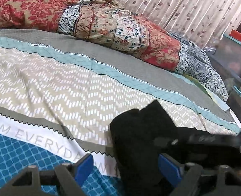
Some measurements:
1. Between the bedspread @ (41, 81) and the point at (139, 44), which is at greater depth?
point at (139, 44)
2. Between the point at (210, 25) and the point at (53, 113), which is at greater depth?
point at (210, 25)
3. Between the point at (238, 60) and the point at (22, 43), which is at greater depth?
point at (238, 60)
4. Between the point at (76, 18) and the point at (232, 17), which is at greater depth?
point at (232, 17)
